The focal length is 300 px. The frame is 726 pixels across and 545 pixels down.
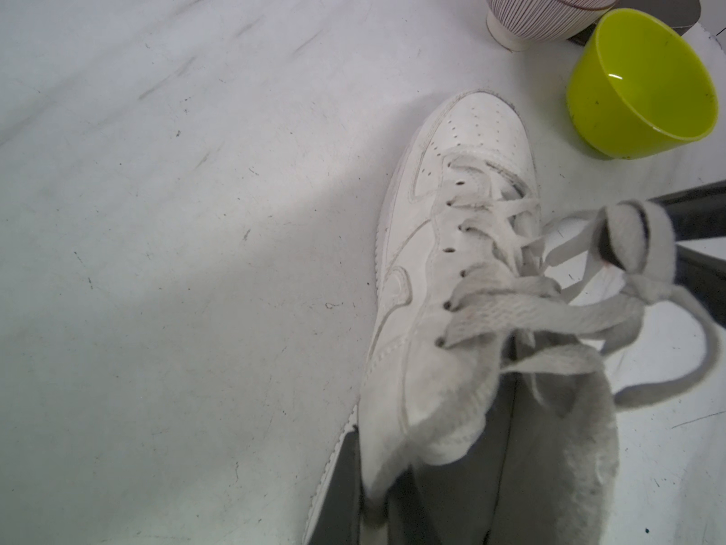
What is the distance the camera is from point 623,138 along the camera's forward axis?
0.227 m

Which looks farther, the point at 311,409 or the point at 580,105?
the point at 580,105

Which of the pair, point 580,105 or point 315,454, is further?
point 580,105

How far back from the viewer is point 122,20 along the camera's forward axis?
18.9cm

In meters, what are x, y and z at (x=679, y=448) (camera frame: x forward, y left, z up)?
(0.203, -0.213, -0.111)

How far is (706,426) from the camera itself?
0.698 ft

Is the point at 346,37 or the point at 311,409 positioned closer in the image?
the point at 311,409

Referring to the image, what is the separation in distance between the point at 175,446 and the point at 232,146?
153mm

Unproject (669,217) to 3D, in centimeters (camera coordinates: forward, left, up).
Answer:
(9.4, -9.5, 1.6)

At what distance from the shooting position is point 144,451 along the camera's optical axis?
139 millimetres

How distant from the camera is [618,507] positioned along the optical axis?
0.601 feet

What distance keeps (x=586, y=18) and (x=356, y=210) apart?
0.225 m

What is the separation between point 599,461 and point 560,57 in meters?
0.327

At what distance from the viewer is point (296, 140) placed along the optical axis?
0.195m

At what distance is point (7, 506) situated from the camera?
12.5cm

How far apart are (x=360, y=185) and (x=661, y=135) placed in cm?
21.1

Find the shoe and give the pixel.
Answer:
(503, 453)

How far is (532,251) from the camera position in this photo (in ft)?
0.385
